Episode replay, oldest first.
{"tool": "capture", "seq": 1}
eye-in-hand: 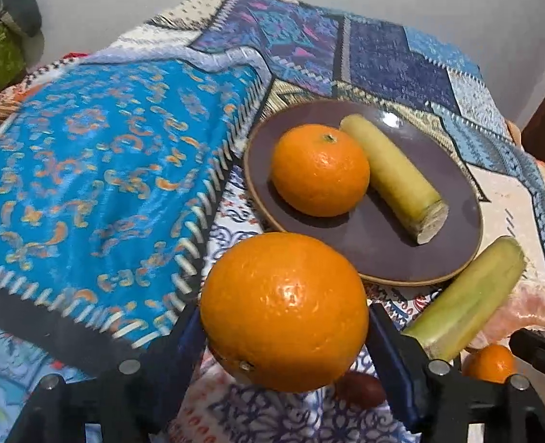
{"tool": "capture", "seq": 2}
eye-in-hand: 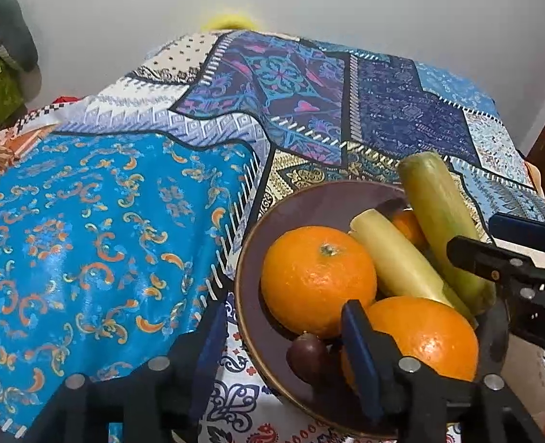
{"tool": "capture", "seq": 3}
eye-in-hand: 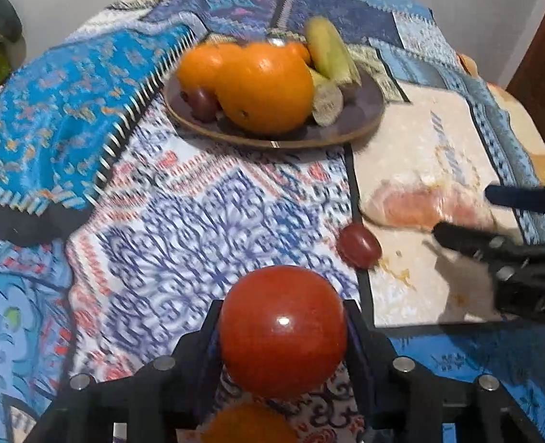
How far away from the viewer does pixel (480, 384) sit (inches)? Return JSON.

{"value_in": 2.2}

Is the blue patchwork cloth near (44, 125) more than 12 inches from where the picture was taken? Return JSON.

{"value": false}

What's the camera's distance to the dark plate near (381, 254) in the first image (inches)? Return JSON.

{"value_in": 7.0}

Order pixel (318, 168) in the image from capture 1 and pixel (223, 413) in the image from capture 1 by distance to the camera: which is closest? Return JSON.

{"value": "pixel (223, 413) in the image from capture 1"}

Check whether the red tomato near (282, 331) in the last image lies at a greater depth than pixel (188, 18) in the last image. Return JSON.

{"value": false}

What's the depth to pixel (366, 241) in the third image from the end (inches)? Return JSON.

{"value_in": 7.3}

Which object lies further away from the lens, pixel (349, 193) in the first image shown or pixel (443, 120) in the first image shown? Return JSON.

{"value": "pixel (443, 120) in the first image shown"}

